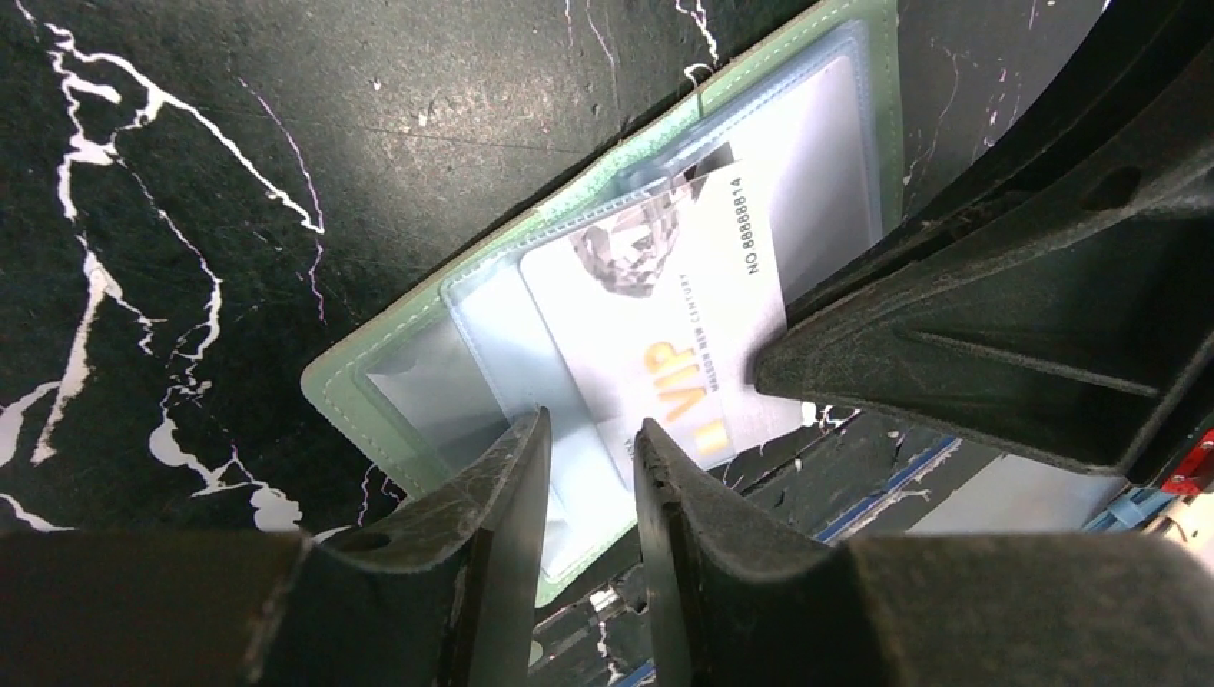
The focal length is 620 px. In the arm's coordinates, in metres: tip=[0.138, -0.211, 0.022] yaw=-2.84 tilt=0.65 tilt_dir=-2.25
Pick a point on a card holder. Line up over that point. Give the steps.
Card holder: at (411, 385)
Spot straight below the gripper: (578, 415)
Offset right in the image ≈ -0.036 m
Offset up in the image ≈ 0.018 m
Image right, in the arm's axes = (cos(yaw), sin(yaw)) = (cos(-2.84), sin(-2.84)) = (-0.955, -0.297)
Image up, in the arm's axes = (-sin(yaw), cos(yaw)) = (0.297, -0.955)
Move = offset right × image right + offset up × image up = -0.036 × (-0.955, -0.297) + 0.018 × (0.297, -0.955) = (0.040, -0.006) m
Goal = tip + move = (0.138, -0.211) + (0.040, -0.006) = (0.178, -0.217) m
Length of the move = √(0.040² + (-0.006)²) = 0.040 m
Lined up to begin with (within 0.02 m)? 0.040 ≥ 0.02, so no
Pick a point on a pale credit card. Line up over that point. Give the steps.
Pale credit card: at (654, 285)
Spot straight below the gripper: (578, 415)
Offset right in the image ≈ 0.017 m
Offset up in the image ≈ 0.034 m
Image right, in the arm's axes = (cos(yaw), sin(yaw)) = (cos(-2.84), sin(-2.84)) = (-0.955, -0.297)
Image up, in the arm's axes = (-sin(yaw), cos(yaw)) = (0.297, -0.955)
Move = offset right × image right + offset up × image up = 0.017 × (-0.955, -0.297) + 0.034 × (0.297, -0.955) = (-0.006, -0.038) m
Goal = tip + move = (0.138, -0.211) + (-0.006, -0.038) = (0.132, -0.249) m
Length of the move = √((-0.006)² + (-0.038)²) = 0.038 m
Lined up to begin with (within 0.02 m)? 0.038 ≥ 0.02, so no
